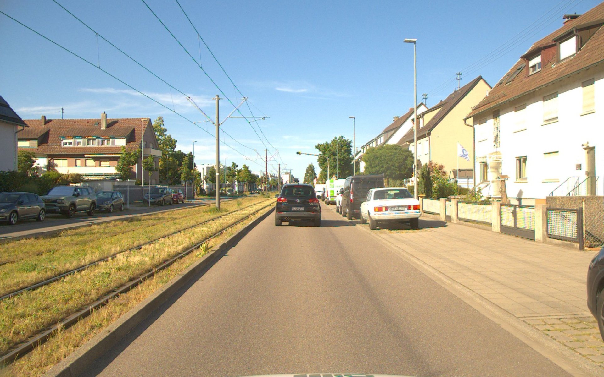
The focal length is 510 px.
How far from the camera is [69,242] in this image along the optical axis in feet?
47.3

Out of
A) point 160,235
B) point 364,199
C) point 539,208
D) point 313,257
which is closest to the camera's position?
point 313,257

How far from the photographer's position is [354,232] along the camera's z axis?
56.8ft

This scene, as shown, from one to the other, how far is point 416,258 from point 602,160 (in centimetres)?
1375

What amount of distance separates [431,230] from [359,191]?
780 cm

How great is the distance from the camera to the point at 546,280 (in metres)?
7.99

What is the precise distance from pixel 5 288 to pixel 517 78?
3008 cm

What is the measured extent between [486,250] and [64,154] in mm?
73999

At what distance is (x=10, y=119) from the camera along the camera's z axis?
1554 inches

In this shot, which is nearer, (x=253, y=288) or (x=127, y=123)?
(x=253, y=288)

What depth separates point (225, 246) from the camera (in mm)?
12558

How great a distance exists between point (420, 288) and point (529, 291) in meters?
1.53

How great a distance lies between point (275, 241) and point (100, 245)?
15.3 feet

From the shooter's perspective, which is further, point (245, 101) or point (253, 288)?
point (245, 101)

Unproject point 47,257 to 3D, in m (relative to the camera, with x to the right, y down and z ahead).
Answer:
(-5.52, 1.46, 10.83)

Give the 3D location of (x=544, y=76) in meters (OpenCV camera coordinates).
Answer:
(11.84, -5.17, 25.32)

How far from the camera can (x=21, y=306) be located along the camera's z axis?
6.53 metres

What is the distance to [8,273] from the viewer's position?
29.7 ft

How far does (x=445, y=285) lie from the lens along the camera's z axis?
8.00 meters

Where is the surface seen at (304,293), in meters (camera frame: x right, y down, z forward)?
(-0.04, 1.48, 7.30)

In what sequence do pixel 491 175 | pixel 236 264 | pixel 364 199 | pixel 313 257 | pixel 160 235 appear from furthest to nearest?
1. pixel 491 175
2. pixel 364 199
3. pixel 160 235
4. pixel 313 257
5. pixel 236 264

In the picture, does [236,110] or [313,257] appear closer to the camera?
[313,257]

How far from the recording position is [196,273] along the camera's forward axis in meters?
8.79
